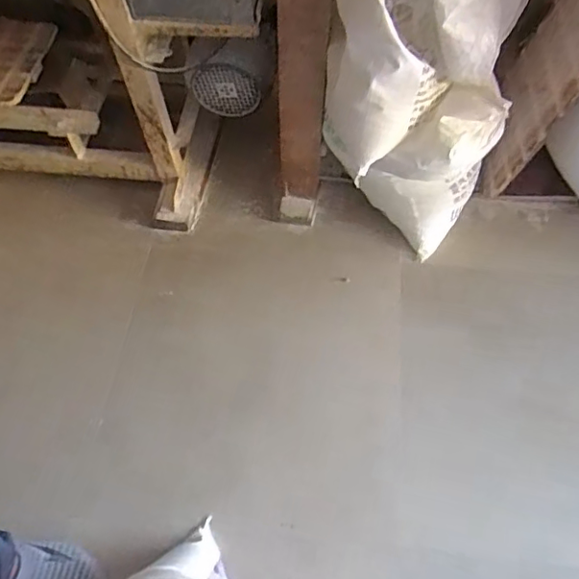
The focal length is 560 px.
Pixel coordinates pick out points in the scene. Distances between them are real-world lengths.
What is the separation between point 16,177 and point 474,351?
1.196 meters

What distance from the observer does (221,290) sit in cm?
128.9

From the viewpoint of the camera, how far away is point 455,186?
1184 millimetres

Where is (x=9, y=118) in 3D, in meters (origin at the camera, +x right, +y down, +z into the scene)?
(-0.632, -0.390, 1.261)

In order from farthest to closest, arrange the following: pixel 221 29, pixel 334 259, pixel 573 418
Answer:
pixel 334 259 → pixel 573 418 → pixel 221 29

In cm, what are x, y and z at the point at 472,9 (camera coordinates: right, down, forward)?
(26.9, -41.2, 79.0)

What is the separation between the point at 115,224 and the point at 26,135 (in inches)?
11.20

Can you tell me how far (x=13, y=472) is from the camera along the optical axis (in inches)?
43.27

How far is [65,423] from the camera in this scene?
1173 mm

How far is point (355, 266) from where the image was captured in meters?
1.288

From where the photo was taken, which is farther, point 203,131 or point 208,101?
point 203,131

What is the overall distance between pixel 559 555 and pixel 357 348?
1.690ft

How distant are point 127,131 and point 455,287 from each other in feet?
3.061

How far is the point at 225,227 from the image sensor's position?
4.383 feet

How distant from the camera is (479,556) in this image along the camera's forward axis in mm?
1019

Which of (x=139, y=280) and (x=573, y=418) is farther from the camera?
(x=139, y=280)

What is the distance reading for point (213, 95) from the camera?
1192mm

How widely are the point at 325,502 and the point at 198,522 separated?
23.6 centimetres

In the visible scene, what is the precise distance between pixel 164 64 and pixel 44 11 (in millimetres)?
688

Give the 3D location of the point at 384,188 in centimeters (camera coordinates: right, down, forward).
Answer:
(20.6, -22.2, 120.5)

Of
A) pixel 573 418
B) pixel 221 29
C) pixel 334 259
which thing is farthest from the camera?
pixel 334 259

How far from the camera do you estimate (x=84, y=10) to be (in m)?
1.474

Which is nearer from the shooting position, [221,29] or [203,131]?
[221,29]
